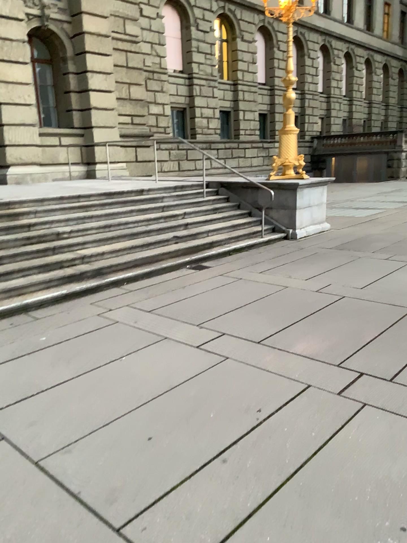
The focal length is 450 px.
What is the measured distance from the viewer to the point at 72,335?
4336 mm

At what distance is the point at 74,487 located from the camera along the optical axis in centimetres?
226

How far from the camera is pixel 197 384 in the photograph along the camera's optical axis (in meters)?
3.27

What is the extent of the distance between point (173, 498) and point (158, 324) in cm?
247

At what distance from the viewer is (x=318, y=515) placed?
79.3 inches

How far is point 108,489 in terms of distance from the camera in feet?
7.32

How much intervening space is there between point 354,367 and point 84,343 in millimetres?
2339

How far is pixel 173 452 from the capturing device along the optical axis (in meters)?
2.50

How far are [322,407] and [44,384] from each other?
201 centimetres

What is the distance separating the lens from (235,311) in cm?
481

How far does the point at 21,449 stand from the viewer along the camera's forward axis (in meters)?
2.59

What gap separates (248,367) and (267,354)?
0.94ft

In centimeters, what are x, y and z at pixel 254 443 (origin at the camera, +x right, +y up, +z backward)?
(29, -101, -255)

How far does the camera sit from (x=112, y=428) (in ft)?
9.04

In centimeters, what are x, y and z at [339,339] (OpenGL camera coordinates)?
(121, -65, -397)

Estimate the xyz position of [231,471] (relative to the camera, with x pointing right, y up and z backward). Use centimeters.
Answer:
(15, -107, -234)

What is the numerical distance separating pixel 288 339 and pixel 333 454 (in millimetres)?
1639

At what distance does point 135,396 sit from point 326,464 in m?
1.37
